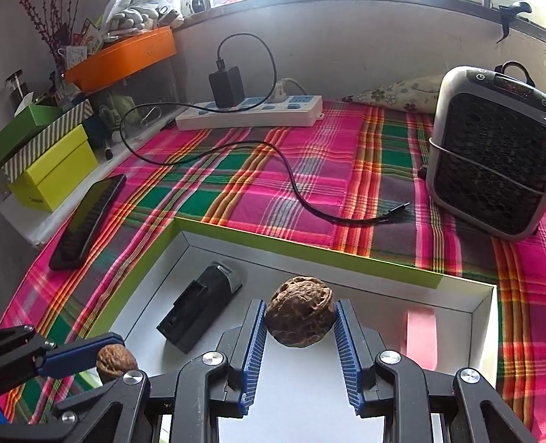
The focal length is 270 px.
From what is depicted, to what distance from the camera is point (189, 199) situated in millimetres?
285

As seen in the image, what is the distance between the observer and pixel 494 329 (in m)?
0.10

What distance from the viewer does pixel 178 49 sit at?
521 mm

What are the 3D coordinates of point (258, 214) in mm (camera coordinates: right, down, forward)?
(-13, -6, 242)

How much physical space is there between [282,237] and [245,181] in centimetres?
9.6

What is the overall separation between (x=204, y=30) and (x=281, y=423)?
0.66 m

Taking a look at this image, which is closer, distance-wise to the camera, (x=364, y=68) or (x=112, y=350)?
(x=112, y=350)

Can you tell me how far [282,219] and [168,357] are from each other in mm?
145

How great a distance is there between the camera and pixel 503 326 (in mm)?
125

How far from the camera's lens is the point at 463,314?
0.14 meters

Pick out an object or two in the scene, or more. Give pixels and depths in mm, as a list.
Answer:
- power strip [252, 115]: 388 mm
- plaid cloth [300, 174]: 284 mm
- grey heater [497, 165]: 145 mm

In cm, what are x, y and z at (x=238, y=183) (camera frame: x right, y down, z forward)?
(-3.8, -4.1, 28.7)

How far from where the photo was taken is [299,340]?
0.10 meters

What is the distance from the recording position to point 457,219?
20.2 centimetres

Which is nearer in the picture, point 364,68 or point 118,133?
point 364,68

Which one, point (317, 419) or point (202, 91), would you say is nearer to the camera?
point (317, 419)

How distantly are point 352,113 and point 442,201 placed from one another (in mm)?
245

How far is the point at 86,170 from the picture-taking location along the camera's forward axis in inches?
16.99
